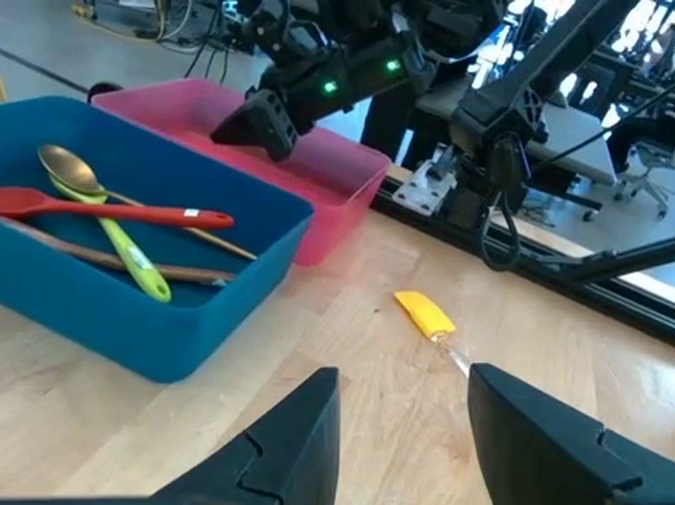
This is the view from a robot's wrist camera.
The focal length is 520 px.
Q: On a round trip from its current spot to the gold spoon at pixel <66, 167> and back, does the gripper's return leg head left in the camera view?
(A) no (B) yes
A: A
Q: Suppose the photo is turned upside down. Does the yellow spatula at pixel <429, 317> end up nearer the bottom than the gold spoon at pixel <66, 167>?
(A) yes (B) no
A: B
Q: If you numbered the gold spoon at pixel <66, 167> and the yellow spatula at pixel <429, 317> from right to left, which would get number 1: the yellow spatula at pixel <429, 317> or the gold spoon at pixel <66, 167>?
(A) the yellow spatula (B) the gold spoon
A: A
